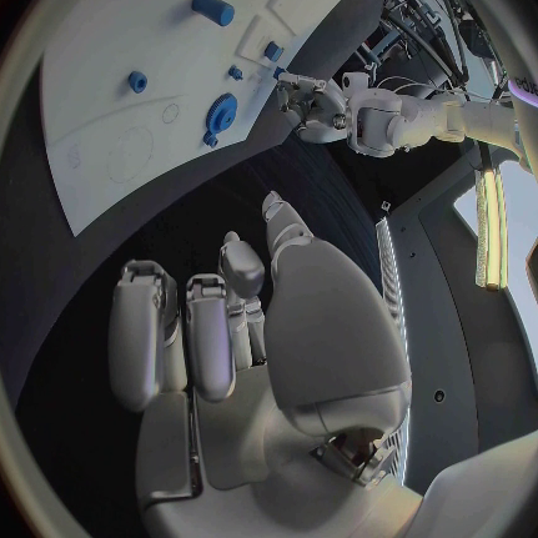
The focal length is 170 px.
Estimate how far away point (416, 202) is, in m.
1.97
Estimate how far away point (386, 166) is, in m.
2.04
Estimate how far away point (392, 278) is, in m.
1.71
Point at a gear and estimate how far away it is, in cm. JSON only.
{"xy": [221, 114], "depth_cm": 21.4}
